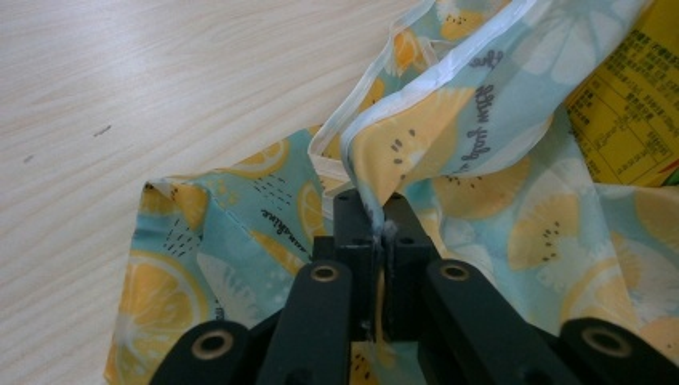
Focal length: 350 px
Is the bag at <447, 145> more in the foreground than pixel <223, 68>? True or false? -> true
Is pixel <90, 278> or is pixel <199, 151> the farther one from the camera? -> pixel <199, 151>
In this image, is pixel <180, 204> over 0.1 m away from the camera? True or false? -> true
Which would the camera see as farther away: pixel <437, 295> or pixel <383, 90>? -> pixel <383, 90>
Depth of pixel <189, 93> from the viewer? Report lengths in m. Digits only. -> 0.191
